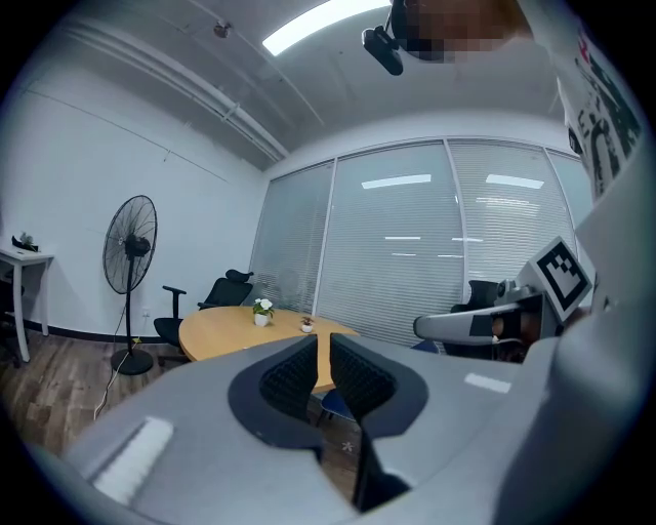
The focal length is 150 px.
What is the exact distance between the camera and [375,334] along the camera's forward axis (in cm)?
105.6

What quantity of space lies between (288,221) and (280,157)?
125.7 cm

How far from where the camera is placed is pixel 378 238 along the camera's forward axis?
1.20 meters

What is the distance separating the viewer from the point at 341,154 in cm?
155.5

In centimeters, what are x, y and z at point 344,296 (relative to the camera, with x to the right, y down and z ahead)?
(17.6, 30.8, 124.1)

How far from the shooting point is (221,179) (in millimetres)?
1734

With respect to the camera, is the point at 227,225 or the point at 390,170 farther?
the point at 227,225

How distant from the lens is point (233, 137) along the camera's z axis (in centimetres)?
177.0

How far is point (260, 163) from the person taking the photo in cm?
226.1

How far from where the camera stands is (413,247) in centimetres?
105.6

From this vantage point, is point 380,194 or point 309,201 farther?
point 309,201

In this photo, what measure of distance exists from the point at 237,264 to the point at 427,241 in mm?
2170

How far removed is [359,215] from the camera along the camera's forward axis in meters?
1.33

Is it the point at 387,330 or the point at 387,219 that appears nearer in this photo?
the point at 387,330

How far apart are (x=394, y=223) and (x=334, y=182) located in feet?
2.60

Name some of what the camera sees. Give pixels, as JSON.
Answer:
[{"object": "standing fan", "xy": [129, 247]}]

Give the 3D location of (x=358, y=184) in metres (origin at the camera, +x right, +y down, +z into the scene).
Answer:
(0.339, -0.736, 1.396)

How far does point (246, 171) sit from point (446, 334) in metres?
2.73
